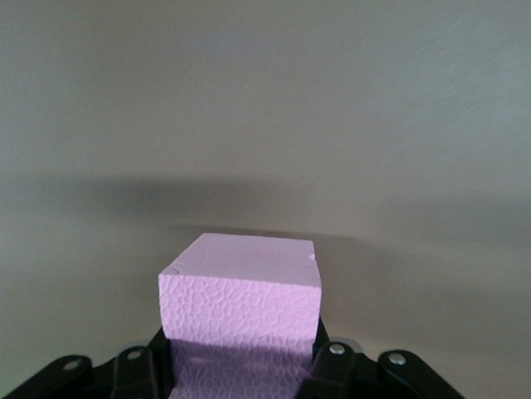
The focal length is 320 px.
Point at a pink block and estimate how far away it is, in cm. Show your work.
Position in the image: (241, 295)
Opposite edges: (161, 316), (318, 316)
Apparent size = 318 - 161 = 157 px
True size: about 5.9 cm
Distance = focal length * true size / apparent size = 320 * 5.9 / 157 = 12.0 cm
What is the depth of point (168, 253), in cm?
23.0
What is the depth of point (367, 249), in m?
0.212
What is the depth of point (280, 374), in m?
0.122
